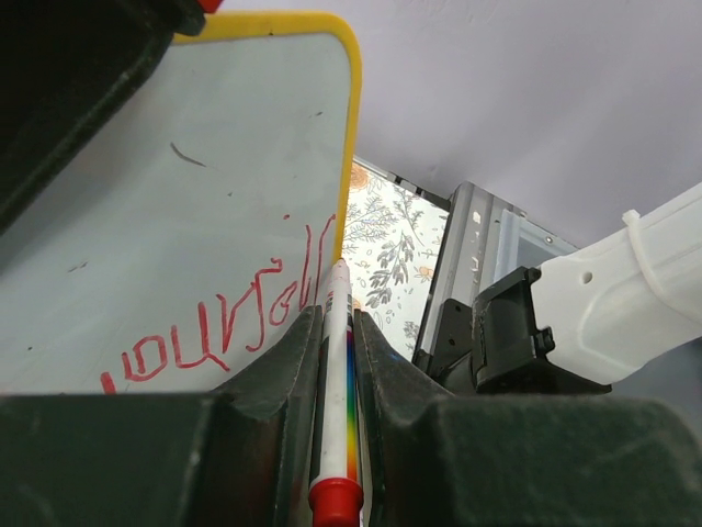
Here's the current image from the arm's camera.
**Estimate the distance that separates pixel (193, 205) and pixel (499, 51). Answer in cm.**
41.6cm

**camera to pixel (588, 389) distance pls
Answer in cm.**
24.5cm

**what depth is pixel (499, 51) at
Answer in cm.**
42.8cm

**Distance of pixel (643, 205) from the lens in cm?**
51.0cm

